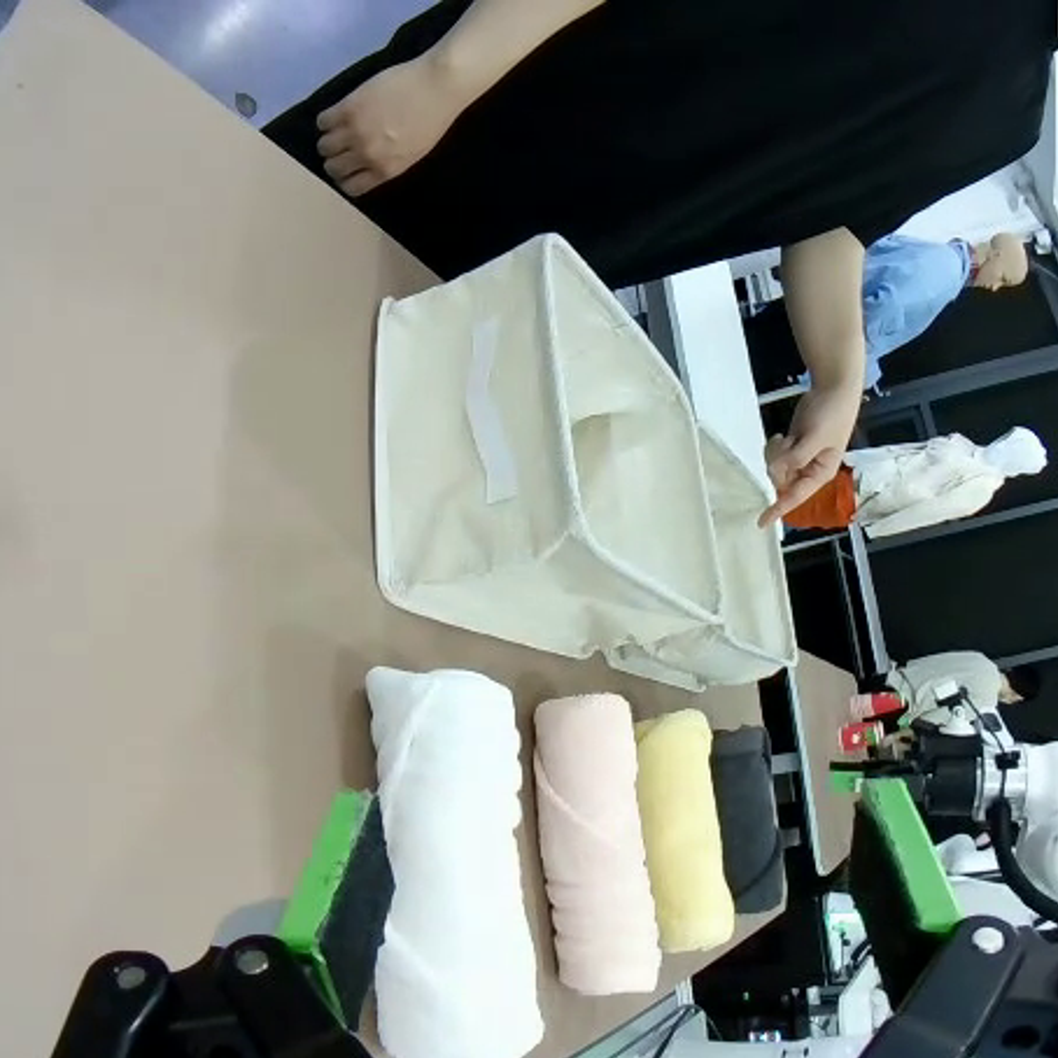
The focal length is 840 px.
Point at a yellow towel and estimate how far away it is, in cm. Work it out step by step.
Position in the image: (674, 786)
Edges: (668, 715), (697, 949)
Apparent size = √((697 − 668)² + (949 − 715)²) = 236 px
Real size ≈ 20.6 cm
Distance from the camera = focal length × real size / apparent size = 840 × 20.6 / 236 = 73.3 cm
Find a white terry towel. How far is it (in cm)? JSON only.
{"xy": [457, 965], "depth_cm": 36.7}
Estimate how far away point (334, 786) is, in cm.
40.9
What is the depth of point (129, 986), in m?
0.084
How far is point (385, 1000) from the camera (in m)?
0.367
